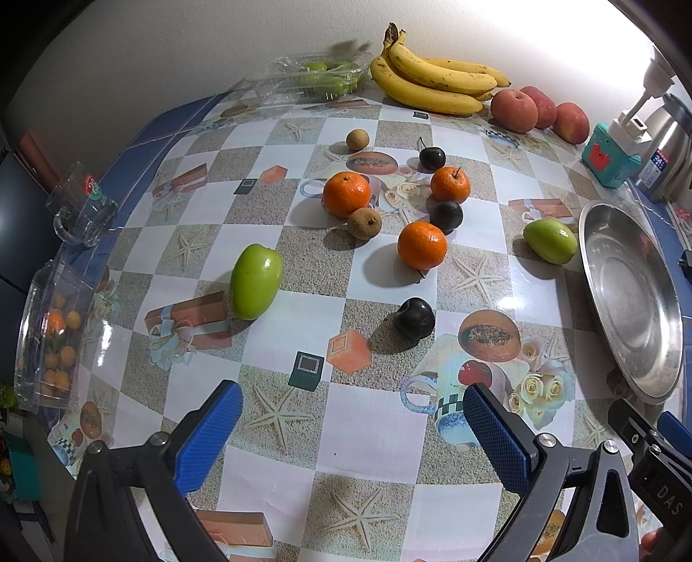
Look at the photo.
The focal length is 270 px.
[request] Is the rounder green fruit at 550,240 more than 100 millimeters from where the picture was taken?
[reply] Yes
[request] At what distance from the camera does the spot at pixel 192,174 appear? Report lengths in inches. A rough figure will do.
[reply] 11
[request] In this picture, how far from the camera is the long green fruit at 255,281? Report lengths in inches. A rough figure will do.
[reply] 7
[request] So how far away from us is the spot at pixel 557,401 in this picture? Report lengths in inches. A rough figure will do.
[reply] 6
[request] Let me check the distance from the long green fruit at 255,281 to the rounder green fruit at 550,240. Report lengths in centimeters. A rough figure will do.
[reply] 24
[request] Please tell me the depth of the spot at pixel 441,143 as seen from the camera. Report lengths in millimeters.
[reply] 255
